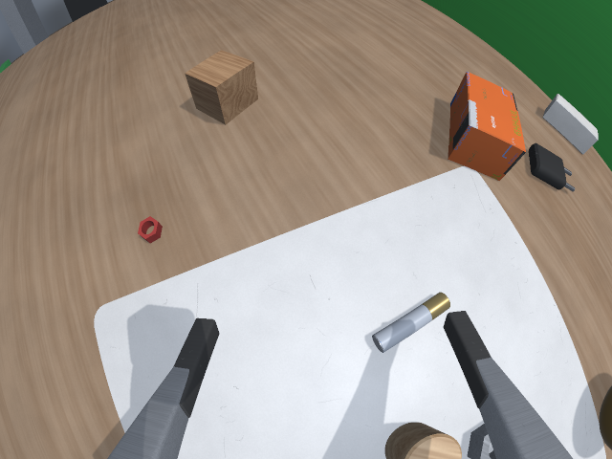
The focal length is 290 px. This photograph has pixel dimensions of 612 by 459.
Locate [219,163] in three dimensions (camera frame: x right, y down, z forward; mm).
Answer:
(-57, -43, 180)

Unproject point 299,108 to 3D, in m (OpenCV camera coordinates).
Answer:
(-0.005, -0.090, 0.203)

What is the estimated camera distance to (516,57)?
0.375m

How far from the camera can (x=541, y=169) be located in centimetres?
17.4

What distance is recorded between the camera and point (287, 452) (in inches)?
4.38

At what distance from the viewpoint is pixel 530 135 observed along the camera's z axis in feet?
0.679

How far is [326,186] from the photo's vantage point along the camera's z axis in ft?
0.570

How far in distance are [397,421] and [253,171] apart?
164 mm

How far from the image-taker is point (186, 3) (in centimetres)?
31.0

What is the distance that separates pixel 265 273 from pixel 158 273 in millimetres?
62

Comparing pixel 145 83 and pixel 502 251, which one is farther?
pixel 145 83

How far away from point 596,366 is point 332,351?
0.670 ft

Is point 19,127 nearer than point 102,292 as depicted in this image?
No

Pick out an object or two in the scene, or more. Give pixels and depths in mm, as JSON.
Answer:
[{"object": "charger", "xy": [548, 167], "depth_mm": 173}, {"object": "box", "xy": [485, 127], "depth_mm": 152}, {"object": "nut", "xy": [146, 226], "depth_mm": 158}, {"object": "block", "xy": [223, 85], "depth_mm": 167}, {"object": "battery", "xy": [411, 322], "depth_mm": 130}, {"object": "cylinder", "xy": [421, 443], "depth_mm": 89}]

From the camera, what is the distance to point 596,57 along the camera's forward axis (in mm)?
230

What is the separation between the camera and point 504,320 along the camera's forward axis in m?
0.138

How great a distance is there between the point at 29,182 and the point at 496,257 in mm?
378

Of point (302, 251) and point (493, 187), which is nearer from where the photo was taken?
point (302, 251)
